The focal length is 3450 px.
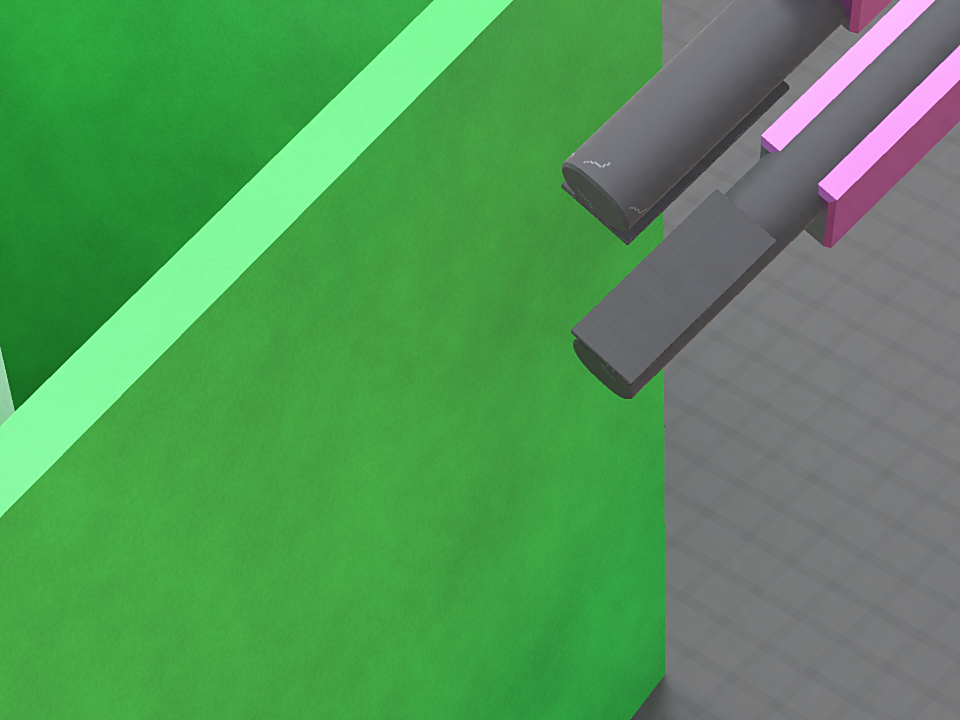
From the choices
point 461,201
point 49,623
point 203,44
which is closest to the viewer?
point 49,623

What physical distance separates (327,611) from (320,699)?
0.02m

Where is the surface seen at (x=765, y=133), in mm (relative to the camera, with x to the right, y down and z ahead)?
(49, -39, 598)

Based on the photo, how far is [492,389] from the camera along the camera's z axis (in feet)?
2.09

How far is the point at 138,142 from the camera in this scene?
0.74 m

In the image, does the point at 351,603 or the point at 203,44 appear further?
the point at 203,44

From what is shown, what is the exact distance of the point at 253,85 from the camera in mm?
704

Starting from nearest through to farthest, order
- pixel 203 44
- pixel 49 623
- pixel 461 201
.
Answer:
pixel 49 623, pixel 461 201, pixel 203 44

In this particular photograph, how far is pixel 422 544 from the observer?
63.3 cm

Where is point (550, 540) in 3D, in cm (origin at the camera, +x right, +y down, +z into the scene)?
(1.4, 3.6, 68.5)

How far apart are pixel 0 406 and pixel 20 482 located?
0.555 ft

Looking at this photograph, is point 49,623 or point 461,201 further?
point 461,201

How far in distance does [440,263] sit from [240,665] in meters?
0.08

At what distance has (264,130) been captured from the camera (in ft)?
2.33

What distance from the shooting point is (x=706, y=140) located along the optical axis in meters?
0.52

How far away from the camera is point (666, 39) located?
93.9cm

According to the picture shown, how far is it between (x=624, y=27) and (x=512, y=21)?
0.05 meters

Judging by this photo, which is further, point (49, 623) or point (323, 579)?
point (323, 579)

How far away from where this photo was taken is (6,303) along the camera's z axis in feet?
2.63

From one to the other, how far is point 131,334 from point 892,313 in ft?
1.18

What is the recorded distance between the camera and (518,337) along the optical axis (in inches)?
25.14

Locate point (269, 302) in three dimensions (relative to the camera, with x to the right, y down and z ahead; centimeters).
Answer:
(-3.4, -0.9, 55.1)

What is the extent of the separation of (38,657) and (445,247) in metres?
0.12
